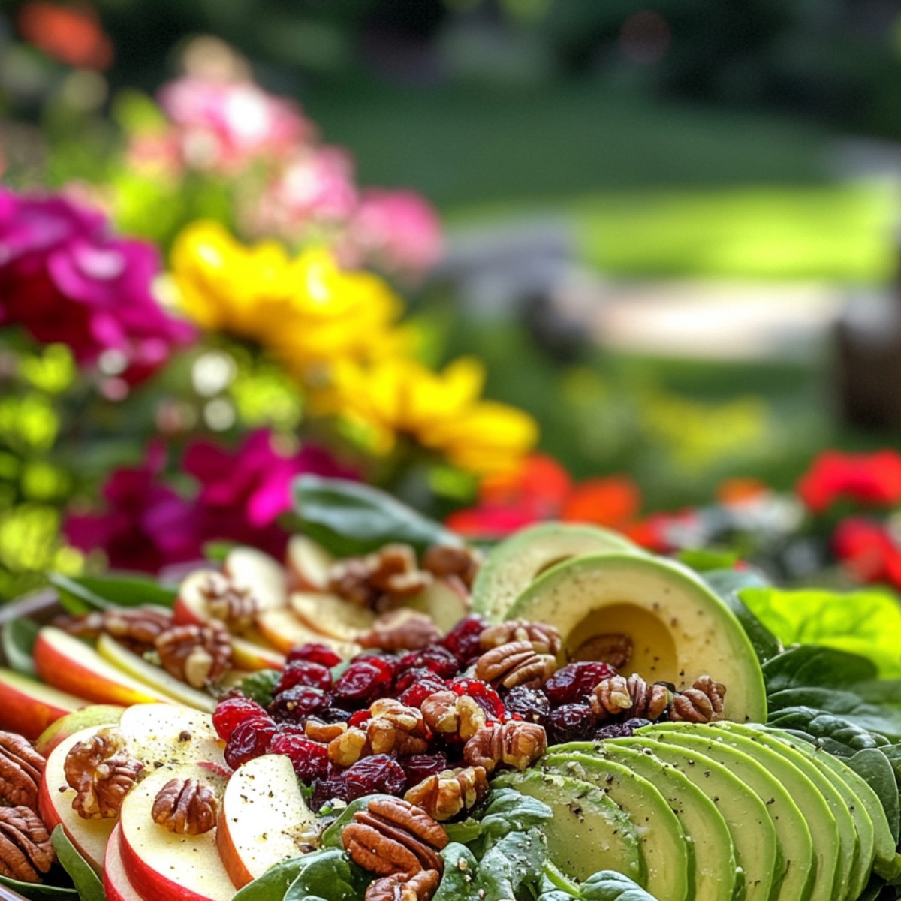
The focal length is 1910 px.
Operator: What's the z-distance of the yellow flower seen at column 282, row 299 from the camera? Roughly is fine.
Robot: Roughly 33 in.
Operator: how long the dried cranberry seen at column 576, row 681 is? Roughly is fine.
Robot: It comes to about 1 in.
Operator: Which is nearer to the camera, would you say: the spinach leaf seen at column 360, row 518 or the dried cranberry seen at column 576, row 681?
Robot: The dried cranberry, it seems.
